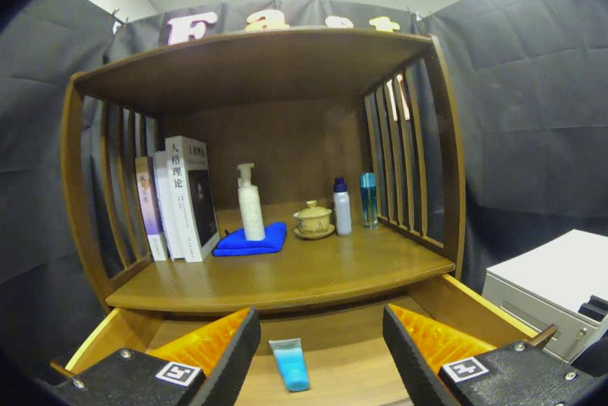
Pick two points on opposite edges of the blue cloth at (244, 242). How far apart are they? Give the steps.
True size ≈ 14.5 cm
Endpoints: (216, 247), (286, 235)
Apparent size = √((286 − 216)² + (247 − 235)²) = 71 px
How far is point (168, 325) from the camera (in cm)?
37.4
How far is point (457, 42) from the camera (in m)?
0.933
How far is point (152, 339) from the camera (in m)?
0.322
